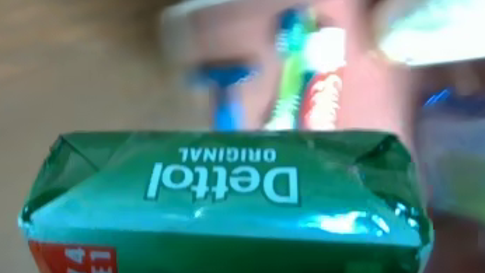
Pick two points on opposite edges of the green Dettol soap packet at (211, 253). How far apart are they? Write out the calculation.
Real size ≈ 5.3 cm
Edge pixels: (31, 253), (428, 253)
Size in pixels = 428 − 31 = 397 px
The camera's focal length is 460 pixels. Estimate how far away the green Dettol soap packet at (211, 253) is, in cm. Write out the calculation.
Depth = focal length × real size / size in pixels = 460 × 5.3 / 397 = 6.1 cm
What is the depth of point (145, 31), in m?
0.288
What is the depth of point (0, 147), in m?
0.281
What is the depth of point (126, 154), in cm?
7.1
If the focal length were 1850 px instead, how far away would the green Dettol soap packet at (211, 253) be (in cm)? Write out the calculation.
Depth = focal length × real size / size in pixels = 1850 × 5.3 / 397 = 24.7 cm
